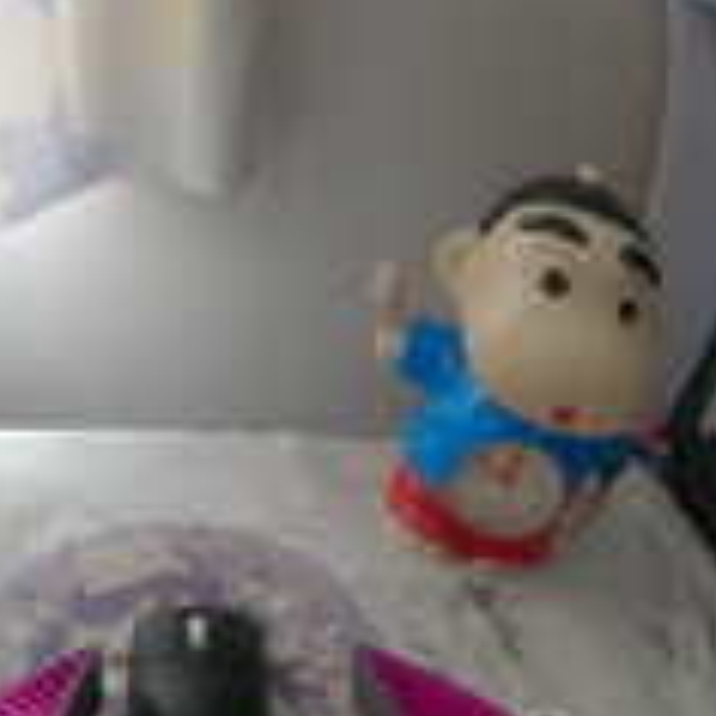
How much distance separates the camera from the point at (470, 300)? Answer in a sentence.
=> It's roughly 24.6 centimetres from the lens.
In terms of distance from the camera, does the point at (27, 233) exceed the point at (646, 257)? (Y/N)
=> Y.
Tell me the distance from the camera to the point at (57, 694). Tell me briefly.
=> Approximately 9.4 centimetres.
